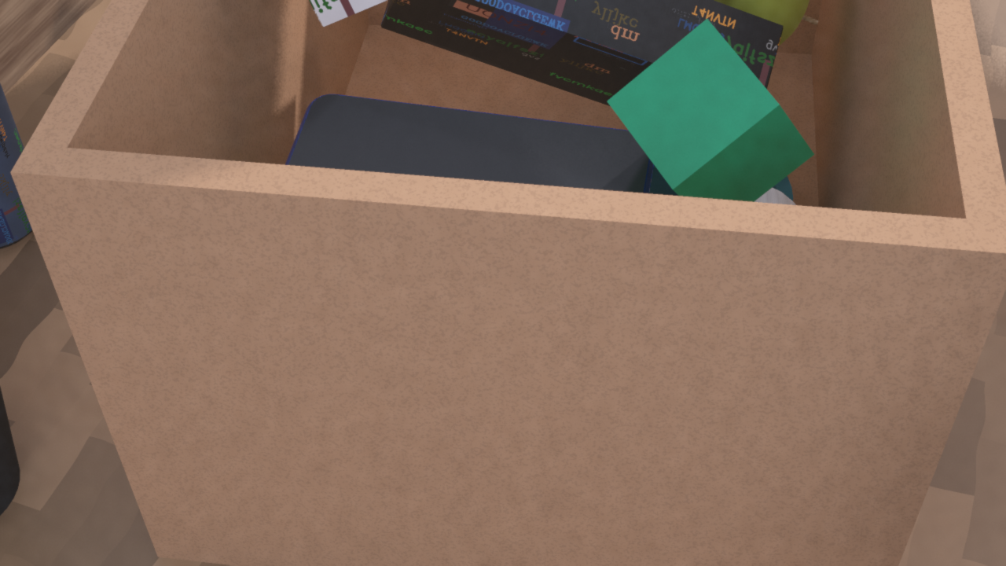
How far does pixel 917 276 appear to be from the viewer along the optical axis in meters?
0.382

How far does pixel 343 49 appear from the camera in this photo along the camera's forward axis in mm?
757

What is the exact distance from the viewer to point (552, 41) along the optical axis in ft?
1.954

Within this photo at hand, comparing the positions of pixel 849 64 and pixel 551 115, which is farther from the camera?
pixel 551 115

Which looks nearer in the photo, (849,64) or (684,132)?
(684,132)

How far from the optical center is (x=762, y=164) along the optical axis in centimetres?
47.2

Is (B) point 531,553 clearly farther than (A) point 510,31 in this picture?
No

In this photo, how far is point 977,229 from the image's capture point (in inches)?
14.85

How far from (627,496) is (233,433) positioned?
148 mm

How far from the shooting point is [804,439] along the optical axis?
17.45 inches

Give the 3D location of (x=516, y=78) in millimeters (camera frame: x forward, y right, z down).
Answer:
(780, 8, -122)

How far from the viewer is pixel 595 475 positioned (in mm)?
474

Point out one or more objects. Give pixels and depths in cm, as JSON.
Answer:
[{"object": "cube", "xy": [710, 122], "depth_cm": 45.6}]

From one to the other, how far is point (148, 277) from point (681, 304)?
0.568 ft

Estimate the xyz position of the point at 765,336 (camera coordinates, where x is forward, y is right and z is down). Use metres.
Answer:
(0.409, 0.082, 0.017)

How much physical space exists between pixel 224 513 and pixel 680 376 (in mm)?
207

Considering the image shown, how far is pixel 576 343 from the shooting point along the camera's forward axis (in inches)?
16.65

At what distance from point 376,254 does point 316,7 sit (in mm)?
166
